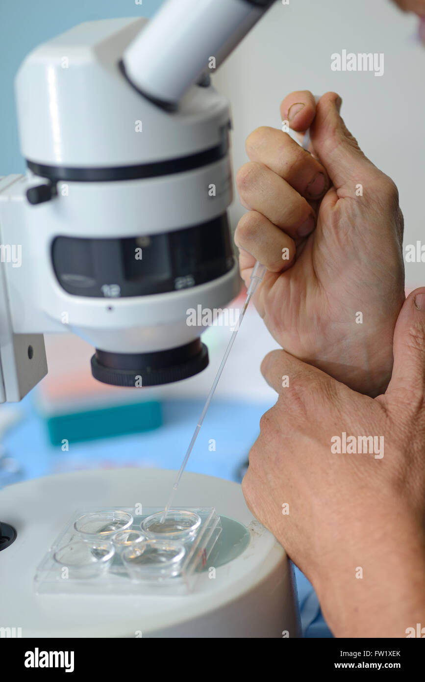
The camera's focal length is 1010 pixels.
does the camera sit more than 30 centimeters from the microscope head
yes
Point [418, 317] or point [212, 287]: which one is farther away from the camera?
point [418, 317]
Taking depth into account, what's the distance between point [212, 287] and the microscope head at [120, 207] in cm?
about 6.1 centimeters
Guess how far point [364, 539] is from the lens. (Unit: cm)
about 47.7 centimeters
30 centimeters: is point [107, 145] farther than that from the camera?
yes
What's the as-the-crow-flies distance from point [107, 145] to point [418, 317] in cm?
about 22.8 centimeters
